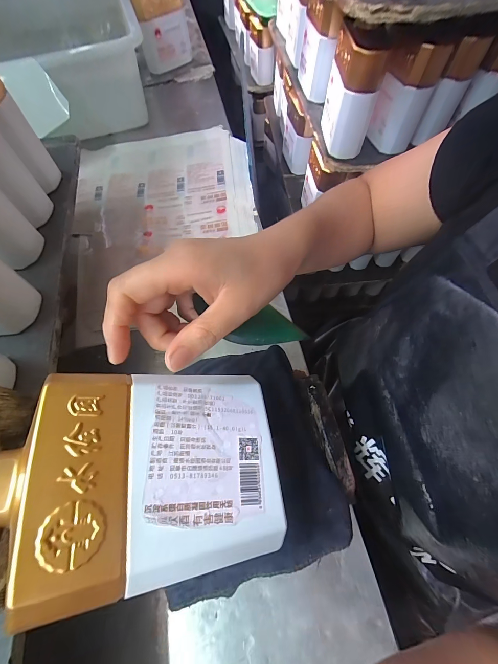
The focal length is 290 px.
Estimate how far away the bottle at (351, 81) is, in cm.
43.0
